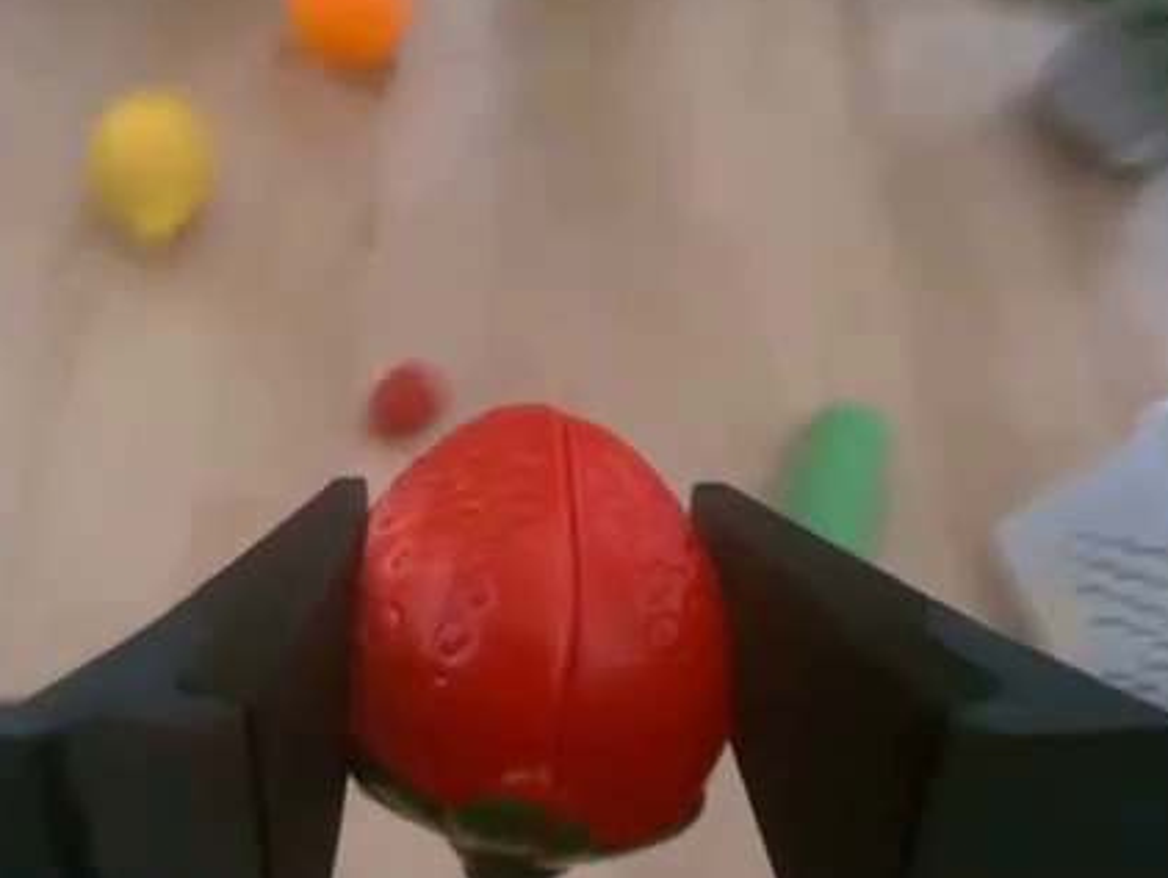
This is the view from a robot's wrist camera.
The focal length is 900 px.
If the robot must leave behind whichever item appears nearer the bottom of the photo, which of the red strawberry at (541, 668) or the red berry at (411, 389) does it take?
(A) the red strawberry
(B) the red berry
B
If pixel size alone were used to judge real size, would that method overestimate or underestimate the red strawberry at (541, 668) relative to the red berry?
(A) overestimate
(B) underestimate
A
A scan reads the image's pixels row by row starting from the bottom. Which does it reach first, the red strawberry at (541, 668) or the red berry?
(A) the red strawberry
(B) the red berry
A
